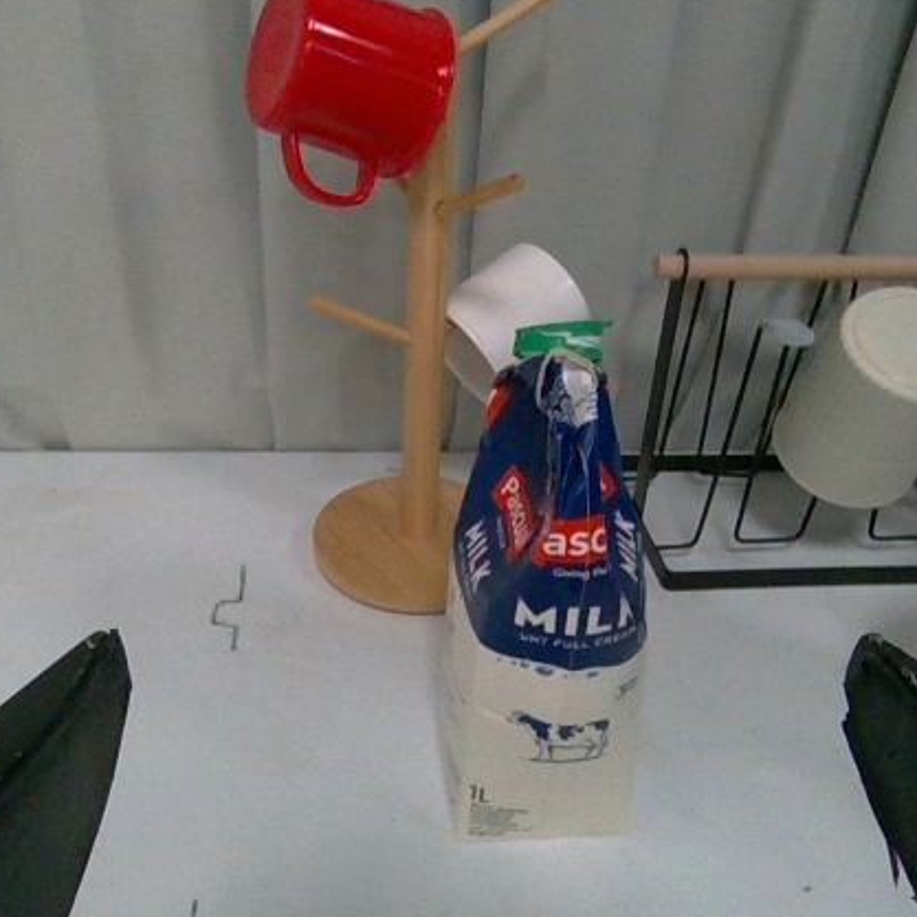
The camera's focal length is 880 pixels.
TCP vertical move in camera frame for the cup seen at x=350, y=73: Up
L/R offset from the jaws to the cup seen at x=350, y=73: Left: 1 inch
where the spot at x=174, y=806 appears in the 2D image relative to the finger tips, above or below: Below
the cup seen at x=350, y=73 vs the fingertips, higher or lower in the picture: Higher
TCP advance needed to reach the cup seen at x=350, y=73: 12 inches
